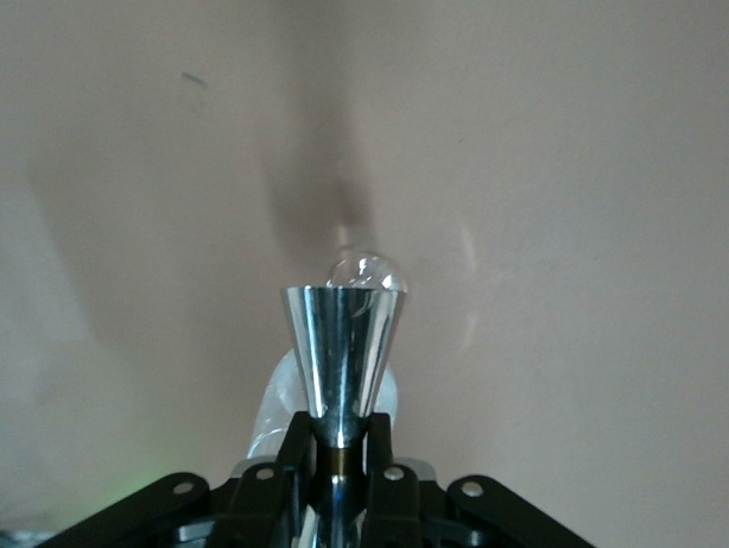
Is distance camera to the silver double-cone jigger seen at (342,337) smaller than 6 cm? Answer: no
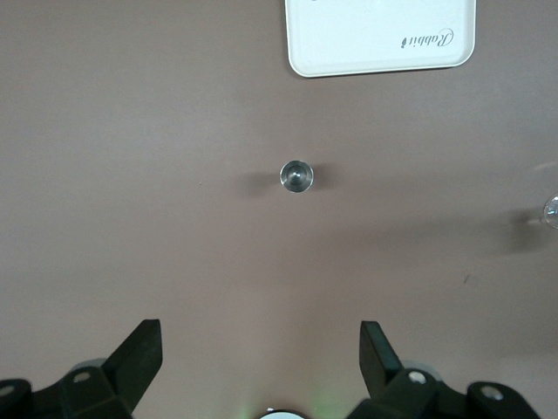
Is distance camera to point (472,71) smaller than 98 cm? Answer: yes
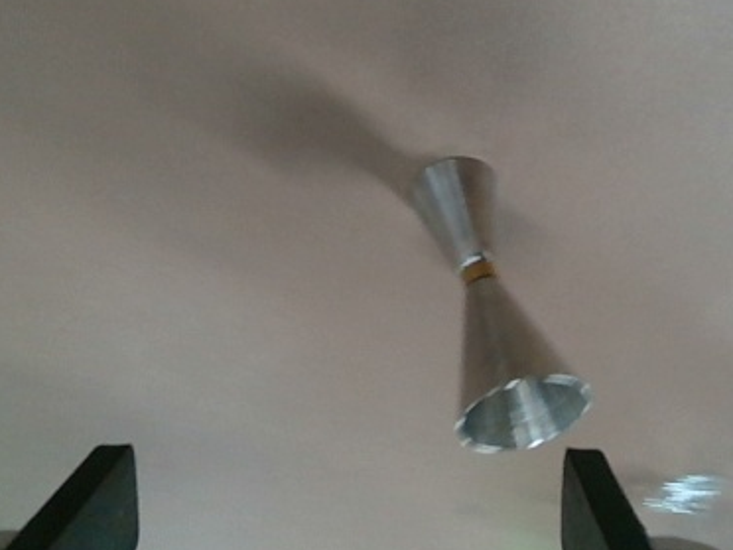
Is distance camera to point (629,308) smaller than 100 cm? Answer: yes
